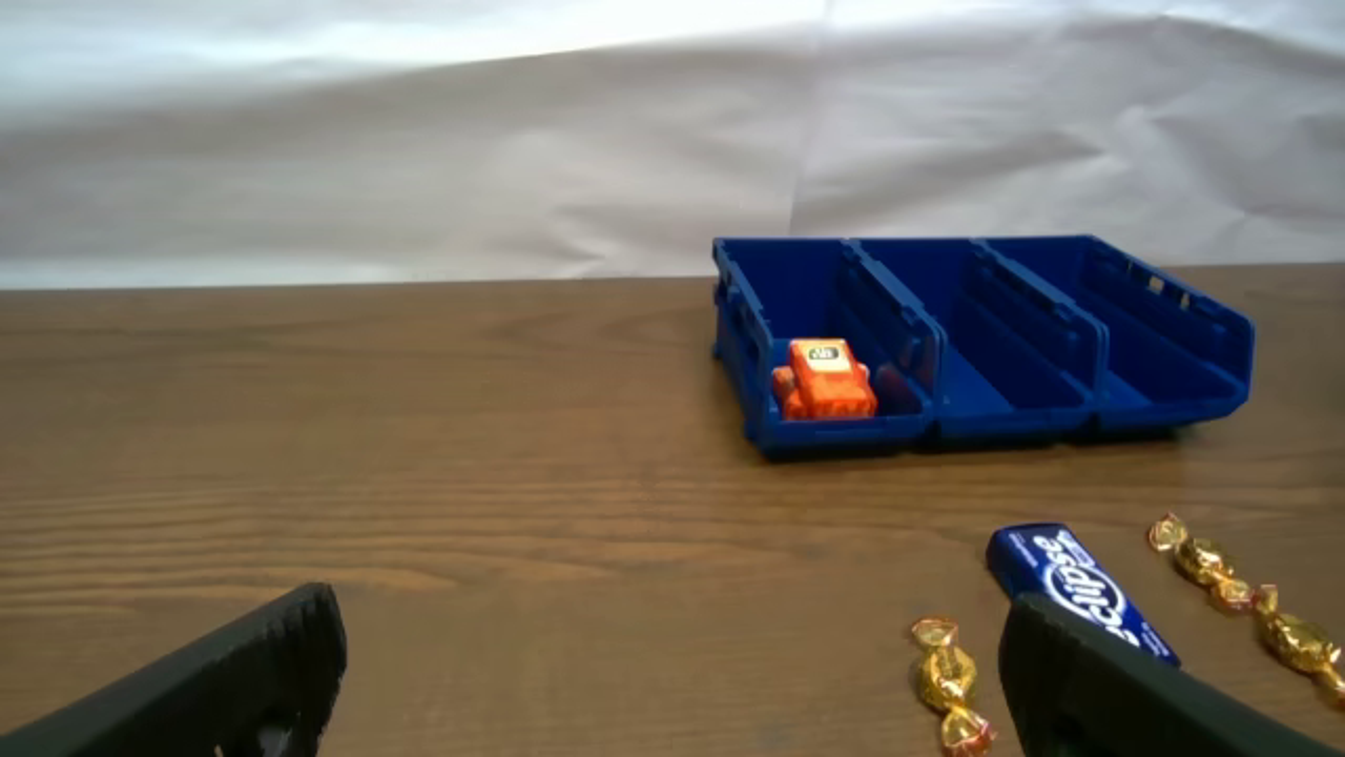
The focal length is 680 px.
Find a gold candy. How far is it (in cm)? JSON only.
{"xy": [946, 669], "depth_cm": 27.2}
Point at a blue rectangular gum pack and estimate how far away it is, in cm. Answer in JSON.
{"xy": [1039, 560], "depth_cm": 30.6}
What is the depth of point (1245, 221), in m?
0.676
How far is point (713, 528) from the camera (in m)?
0.351
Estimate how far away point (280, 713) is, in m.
0.087
